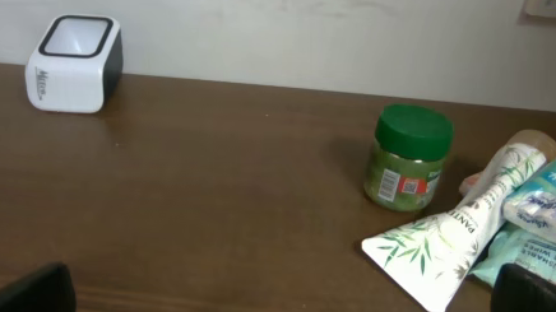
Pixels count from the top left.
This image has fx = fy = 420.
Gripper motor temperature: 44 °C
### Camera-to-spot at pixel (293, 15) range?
Approximately 22.7 in

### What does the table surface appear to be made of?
The table surface appears to be made of dark brown wood.

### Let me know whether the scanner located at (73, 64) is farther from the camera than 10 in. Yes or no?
Yes

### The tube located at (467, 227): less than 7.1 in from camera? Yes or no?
No

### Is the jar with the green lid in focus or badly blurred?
Mostly in focus

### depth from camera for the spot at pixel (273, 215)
Approximately 14.9 in

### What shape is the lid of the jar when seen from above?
Round

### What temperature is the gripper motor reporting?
The gripper motor is reporting 44 °C.

